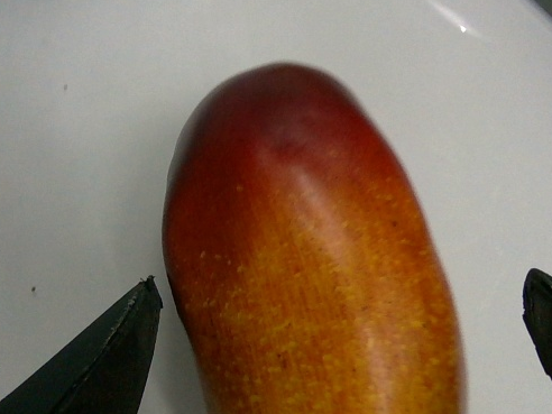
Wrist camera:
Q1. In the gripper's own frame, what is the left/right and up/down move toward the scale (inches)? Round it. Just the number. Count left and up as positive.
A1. +4, +0

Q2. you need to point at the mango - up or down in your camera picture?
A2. up

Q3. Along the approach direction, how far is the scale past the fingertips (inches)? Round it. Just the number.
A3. 3

